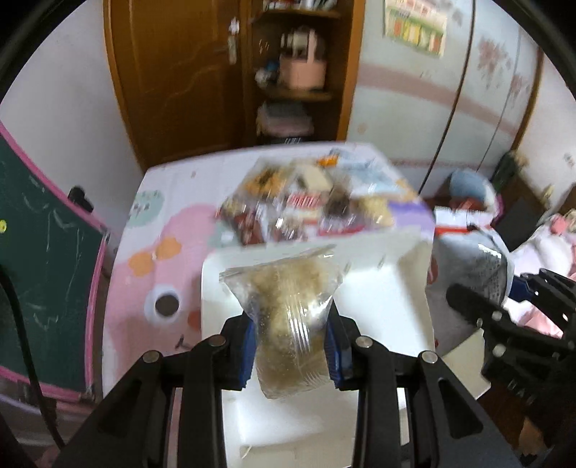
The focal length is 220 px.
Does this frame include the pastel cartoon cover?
yes
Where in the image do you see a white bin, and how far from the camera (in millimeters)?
(382,299), 278 millimetres
